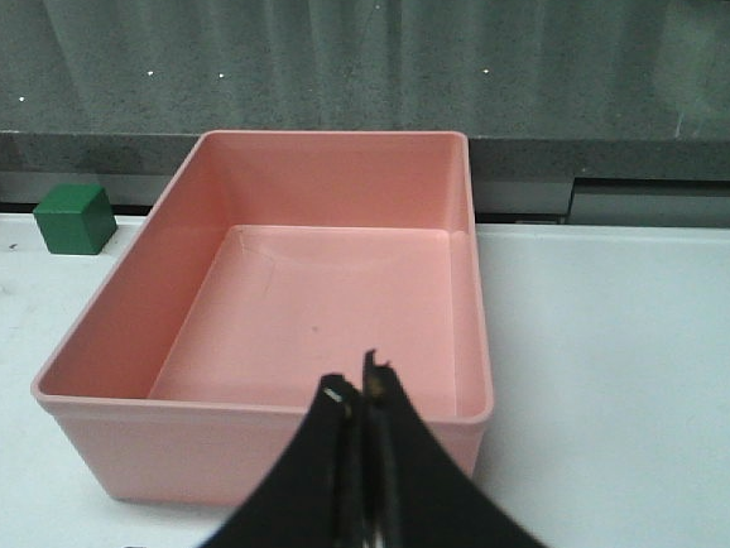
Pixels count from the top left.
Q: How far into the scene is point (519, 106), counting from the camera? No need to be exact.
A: 24 in.
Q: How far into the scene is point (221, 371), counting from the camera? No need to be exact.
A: 18 in.
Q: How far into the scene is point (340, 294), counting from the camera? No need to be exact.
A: 21 in.
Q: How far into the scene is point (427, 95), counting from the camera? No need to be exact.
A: 25 in.
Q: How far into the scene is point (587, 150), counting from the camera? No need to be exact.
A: 22 in.
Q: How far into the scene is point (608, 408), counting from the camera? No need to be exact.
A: 17 in.
